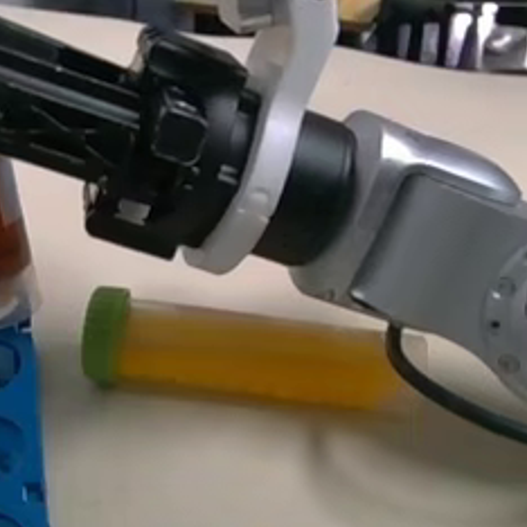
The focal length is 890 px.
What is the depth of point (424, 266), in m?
0.26
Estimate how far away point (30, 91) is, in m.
0.23
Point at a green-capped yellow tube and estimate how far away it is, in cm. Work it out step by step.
Location: (248, 354)
Endpoints: (81, 333), (398, 379)
Span in pixels = √((398 − 81)² + (379 − 333)²) = 320 px
Real span ≈ 10.9 cm
Distance = focal length × real span ÷ span in pixels = 890 × 10.9 ÷ 320 = 30.3 cm
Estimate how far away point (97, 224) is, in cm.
25.7
